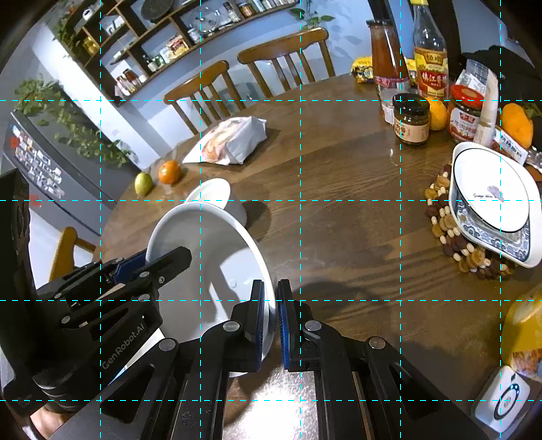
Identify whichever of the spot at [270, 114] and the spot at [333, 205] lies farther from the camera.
The spot at [270, 114].
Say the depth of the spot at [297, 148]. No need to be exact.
0.35 metres.
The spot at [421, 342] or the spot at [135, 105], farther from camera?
The spot at [135, 105].
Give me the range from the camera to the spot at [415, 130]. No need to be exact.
0.22 metres.
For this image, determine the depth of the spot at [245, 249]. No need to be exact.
0.16 metres.
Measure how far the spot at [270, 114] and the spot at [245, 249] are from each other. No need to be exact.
0.44 metres.
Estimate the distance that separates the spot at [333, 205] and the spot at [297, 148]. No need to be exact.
0.15 metres.
